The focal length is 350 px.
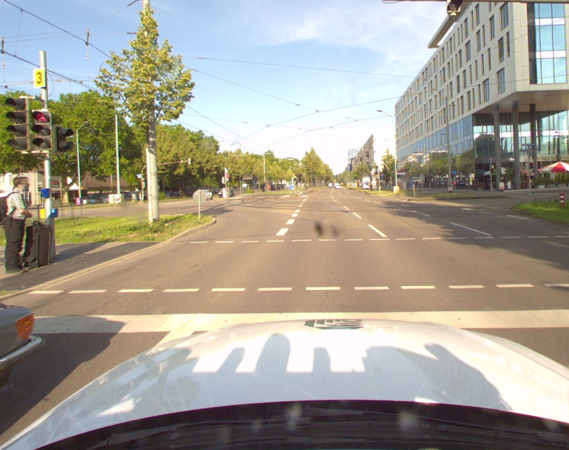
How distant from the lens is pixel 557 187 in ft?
124

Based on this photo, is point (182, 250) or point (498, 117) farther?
point (498, 117)

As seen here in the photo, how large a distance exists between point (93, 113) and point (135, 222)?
1637 inches

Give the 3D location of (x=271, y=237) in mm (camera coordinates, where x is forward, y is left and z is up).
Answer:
(10339, 326, -340)

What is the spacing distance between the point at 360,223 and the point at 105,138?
50087mm

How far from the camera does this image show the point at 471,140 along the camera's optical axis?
46.6 m

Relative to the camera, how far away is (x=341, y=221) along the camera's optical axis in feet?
45.2

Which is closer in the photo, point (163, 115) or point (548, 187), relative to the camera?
point (163, 115)

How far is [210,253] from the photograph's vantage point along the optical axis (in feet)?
27.8

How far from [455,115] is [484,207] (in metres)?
40.9

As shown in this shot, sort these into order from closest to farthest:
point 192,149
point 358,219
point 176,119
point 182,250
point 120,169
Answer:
point 182,250 → point 176,119 → point 358,219 → point 120,169 → point 192,149

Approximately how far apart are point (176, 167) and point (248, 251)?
56.1 meters

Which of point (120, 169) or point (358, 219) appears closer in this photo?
point (358, 219)

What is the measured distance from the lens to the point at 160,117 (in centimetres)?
1148

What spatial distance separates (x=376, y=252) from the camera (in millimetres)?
7617

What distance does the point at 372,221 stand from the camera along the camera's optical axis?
13229mm

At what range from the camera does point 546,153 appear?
1756 inches

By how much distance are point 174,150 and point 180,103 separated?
2030 inches

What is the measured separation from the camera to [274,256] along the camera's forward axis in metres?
7.63

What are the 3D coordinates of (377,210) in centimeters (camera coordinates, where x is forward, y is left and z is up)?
(1808, -492, 72)

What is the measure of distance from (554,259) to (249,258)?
6.07m

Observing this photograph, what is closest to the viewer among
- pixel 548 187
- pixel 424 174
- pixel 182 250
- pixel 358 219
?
pixel 182 250

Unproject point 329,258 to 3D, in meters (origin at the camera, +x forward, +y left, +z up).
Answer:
(7.27, -0.95, -0.67)
